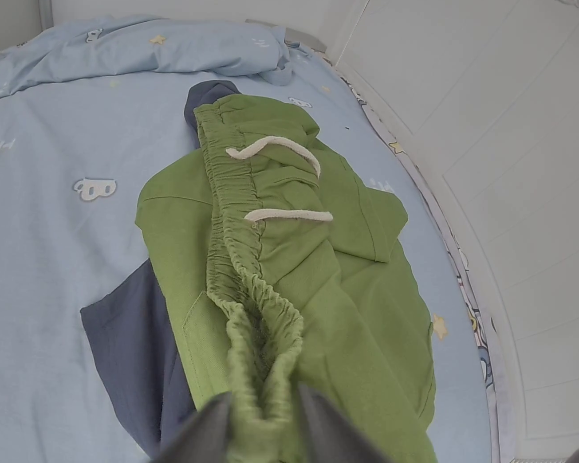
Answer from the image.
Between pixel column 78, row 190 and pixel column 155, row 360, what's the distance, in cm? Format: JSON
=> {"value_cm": 20.9}
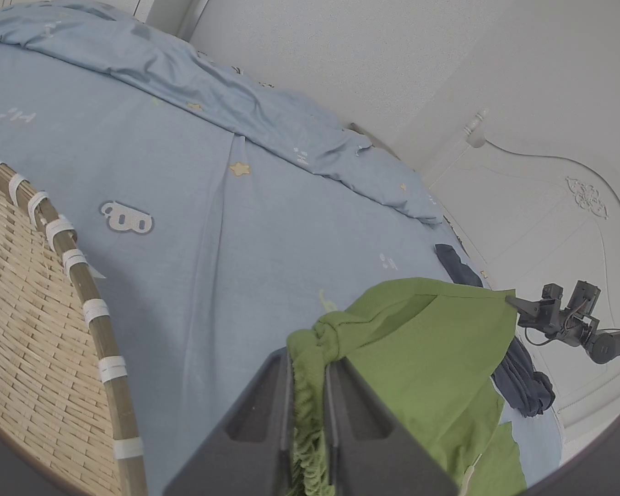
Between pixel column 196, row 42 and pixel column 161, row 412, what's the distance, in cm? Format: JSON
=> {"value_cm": 155.2}
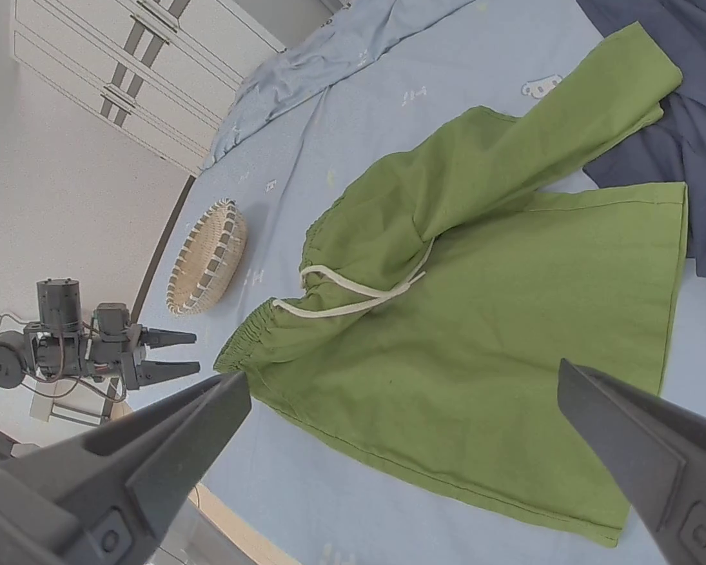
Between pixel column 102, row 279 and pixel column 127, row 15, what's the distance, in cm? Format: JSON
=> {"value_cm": 247.4}
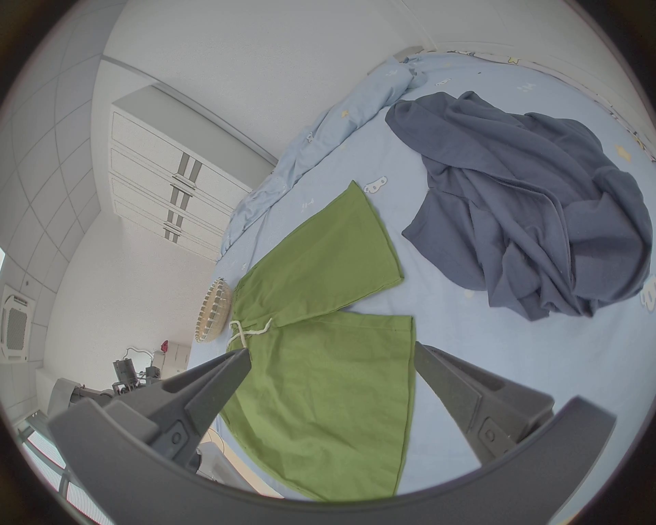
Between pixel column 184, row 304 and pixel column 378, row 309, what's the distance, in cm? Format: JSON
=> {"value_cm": 323.8}
